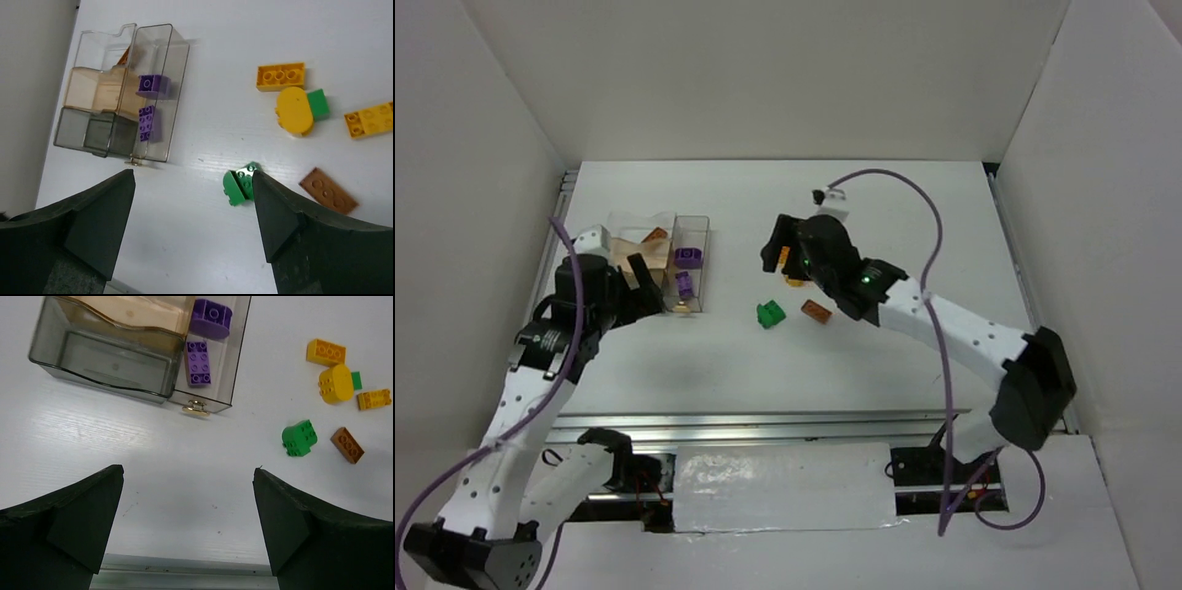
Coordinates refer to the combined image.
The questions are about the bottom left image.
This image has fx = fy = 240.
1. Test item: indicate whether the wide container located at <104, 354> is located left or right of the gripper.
Left
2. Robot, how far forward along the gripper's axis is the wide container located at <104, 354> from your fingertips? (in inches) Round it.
9in
